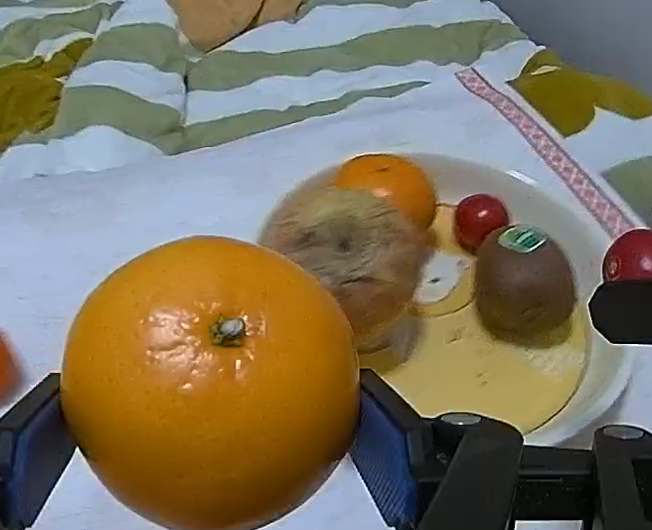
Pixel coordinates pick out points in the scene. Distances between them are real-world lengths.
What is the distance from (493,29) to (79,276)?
775 millimetres

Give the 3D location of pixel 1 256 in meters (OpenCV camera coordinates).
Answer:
(-0.180, -0.004, 0.387)

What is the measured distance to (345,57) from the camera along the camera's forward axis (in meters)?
0.93

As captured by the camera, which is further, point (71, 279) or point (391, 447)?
point (71, 279)

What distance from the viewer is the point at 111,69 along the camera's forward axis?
785 mm

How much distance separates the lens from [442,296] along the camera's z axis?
391 mm

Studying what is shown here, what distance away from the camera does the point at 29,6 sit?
950 mm

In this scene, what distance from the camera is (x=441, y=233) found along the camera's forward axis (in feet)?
1.40

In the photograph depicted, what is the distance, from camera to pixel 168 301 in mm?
125

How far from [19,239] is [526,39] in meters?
0.77

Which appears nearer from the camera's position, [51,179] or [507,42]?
[51,179]

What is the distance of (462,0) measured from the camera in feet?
3.38

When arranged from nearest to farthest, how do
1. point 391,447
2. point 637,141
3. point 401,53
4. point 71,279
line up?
point 391,447 < point 71,279 < point 637,141 < point 401,53

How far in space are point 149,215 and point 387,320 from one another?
16.9 centimetres

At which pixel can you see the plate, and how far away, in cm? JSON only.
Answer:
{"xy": [537, 197], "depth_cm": 41.9}

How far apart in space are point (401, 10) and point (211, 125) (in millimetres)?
364

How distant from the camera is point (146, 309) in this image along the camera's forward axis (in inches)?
4.91

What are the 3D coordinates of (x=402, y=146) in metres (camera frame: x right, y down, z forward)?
(0.052, -0.078, 0.492)
